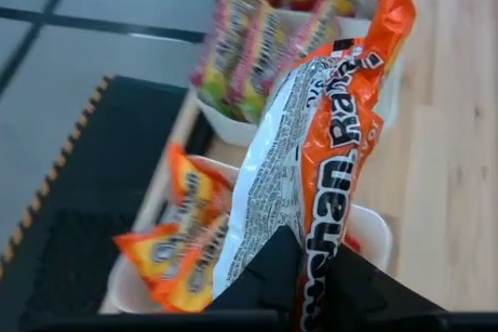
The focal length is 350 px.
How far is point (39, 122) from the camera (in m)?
1.42
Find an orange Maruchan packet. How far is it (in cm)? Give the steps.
Location: (155, 250)
Edge pixels: (137, 267), (206, 166)
Size in pixels = √((206 - 137)² + (267 - 166)²) = 122 px
Physical size ≈ 9.8 cm
Depth = focal length × physical size / size in pixels = 350 × 9.8 / 122 = 28.1 cm
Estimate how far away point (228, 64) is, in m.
0.33
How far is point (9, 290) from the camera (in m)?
0.59
